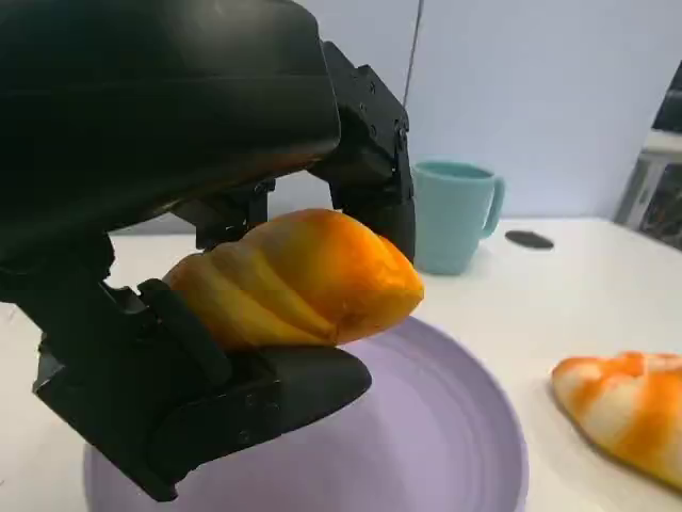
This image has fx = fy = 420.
the surface at <604, 250> to the surface at <417, 158> straight line	26 centimeters
distance from camera to the surface at <604, 250>	52 centimeters
nearest to cam (the surface at <466, 232>|the surface at <417, 158>)	The surface at <466, 232>
depth diff the surface at <556, 214> - the surface at <31, 484>	43 centimeters
distance camera to the surface at <22, 399>	23 centimeters
the surface at <374, 432> z-depth	23 centimeters
